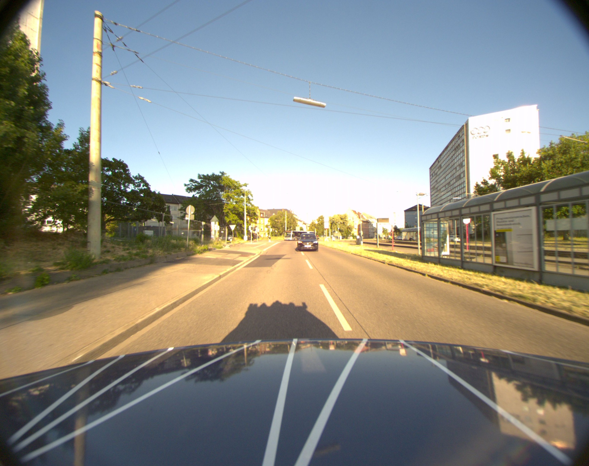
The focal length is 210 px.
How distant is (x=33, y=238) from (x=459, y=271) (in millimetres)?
16481

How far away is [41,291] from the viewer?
206 inches

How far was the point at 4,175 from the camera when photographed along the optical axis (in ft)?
19.1

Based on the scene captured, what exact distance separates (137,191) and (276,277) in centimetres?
3370

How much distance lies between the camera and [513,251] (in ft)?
21.6

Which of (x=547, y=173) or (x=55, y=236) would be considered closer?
(x=55, y=236)

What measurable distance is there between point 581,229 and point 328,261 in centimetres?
875

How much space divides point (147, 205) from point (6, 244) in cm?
2492

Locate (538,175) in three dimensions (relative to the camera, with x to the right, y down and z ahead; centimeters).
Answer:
(3614, -888, 3073)

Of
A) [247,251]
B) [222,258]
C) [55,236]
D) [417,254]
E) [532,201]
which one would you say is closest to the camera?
[532,201]

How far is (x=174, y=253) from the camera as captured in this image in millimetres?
11348

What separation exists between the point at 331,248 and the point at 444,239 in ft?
44.8

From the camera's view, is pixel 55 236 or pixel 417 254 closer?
pixel 55 236

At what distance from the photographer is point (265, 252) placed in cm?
1936

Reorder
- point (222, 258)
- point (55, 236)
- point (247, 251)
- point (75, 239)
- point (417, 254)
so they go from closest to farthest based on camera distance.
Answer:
point (55, 236) < point (75, 239) < point (222, 258) < point (417, 254) < point (247, 251)

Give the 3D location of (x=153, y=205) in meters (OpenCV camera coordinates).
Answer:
(-21.83, -4.64, 31.77)

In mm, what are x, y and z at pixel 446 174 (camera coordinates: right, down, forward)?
(52079, -21087, 71446)

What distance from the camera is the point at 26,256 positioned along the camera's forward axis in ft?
21.6

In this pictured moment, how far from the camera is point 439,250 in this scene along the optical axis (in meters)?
10.0

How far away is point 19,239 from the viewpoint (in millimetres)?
7189

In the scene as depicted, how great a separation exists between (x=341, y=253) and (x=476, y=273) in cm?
929

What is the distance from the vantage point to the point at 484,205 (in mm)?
7746
